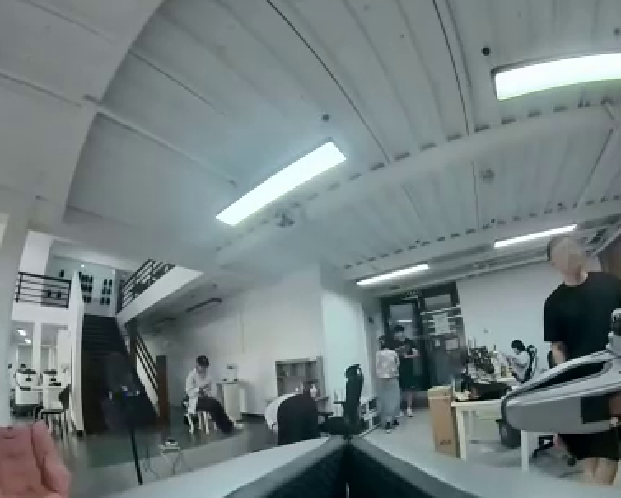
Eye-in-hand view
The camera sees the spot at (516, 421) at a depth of 11 centimetres.
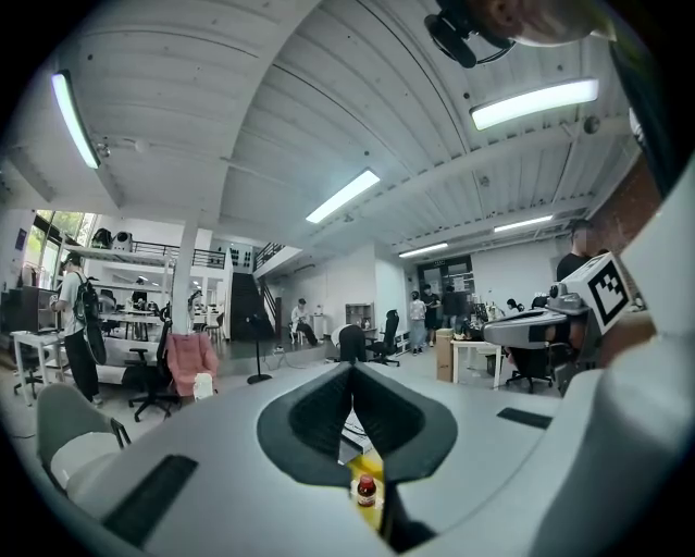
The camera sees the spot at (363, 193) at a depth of 226 centimetres.
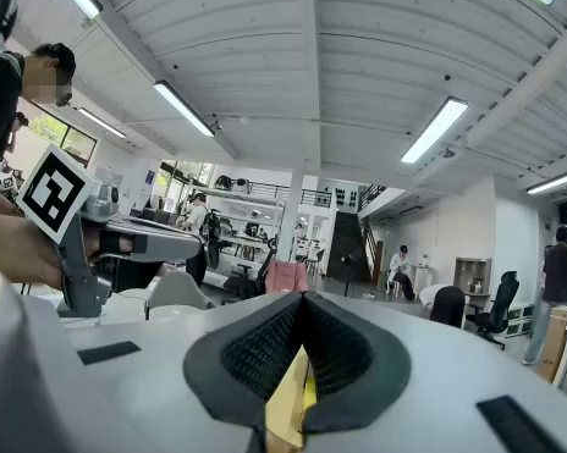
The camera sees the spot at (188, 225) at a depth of 266 centimetres.
